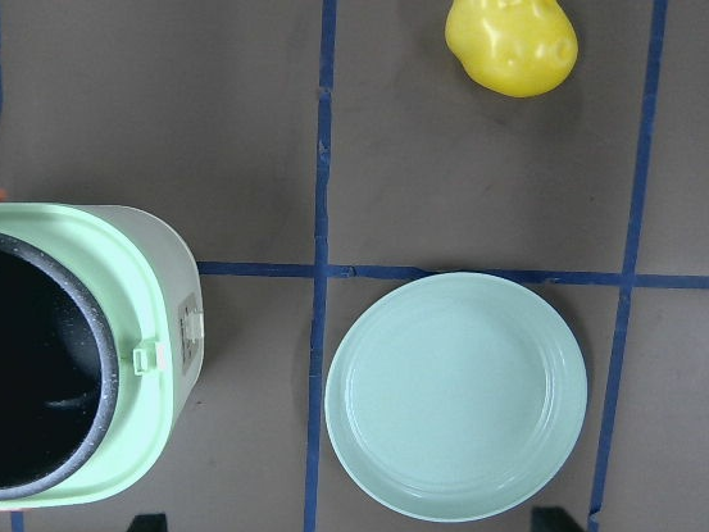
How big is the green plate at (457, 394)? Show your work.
Actual size ≈ 20.6 cm
Opposite edges: (326, 397), (586, 397)
Size in pixels = 586 − 326 = 260 px
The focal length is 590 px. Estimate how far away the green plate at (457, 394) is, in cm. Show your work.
Distance = focal length × actual size ÷ size in pixels = 590 × 20.6 ÷ 260 = 46.7 cm
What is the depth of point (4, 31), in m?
0.43
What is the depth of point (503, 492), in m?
0.48
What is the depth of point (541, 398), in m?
0.47
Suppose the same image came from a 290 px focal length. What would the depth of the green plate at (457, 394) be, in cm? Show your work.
Distance = focal length × actual size ÷ size in pixels = 290 × 20.6 ÷ 260 = 23.0 cm
